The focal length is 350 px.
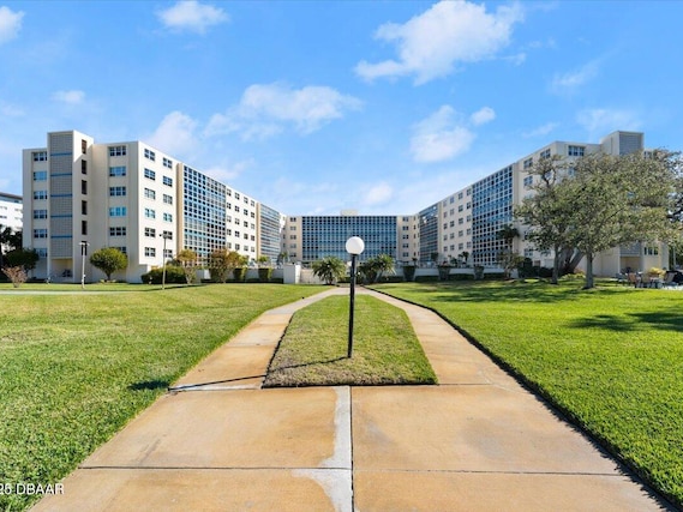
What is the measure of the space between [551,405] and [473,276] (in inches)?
1568

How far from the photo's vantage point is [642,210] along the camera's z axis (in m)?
22.2

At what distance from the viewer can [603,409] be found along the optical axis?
4.18 meters

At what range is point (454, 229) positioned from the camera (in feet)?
224

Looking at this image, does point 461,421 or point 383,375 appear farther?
point 383,375

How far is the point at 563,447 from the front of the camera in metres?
3.58

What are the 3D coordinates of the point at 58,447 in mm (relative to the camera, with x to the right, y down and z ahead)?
(-2829, 1924, 3565)

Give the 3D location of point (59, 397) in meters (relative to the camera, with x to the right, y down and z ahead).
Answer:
(-3.83, 1.93, 4.85)

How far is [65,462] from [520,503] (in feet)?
13.3

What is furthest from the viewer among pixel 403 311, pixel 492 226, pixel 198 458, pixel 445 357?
pixel 492 226

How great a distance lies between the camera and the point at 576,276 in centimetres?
3492

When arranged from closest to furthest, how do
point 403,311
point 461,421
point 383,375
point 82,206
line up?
point 461,421 → point 383,375 → point 403,311 → point 82,206

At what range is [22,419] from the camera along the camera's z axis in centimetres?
421

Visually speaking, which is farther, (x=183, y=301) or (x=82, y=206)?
(x=82, y=206)

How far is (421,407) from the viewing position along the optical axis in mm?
4631

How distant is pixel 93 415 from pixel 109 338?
4.96m

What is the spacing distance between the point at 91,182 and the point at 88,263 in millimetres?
10195

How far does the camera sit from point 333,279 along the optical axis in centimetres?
3359

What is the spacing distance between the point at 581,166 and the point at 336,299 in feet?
92.6

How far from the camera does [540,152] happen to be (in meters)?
46.2

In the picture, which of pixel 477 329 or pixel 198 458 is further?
pixel 477 329

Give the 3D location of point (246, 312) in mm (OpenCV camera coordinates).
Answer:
(-3508, 2106, 13059)

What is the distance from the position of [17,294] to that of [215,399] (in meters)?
19.4
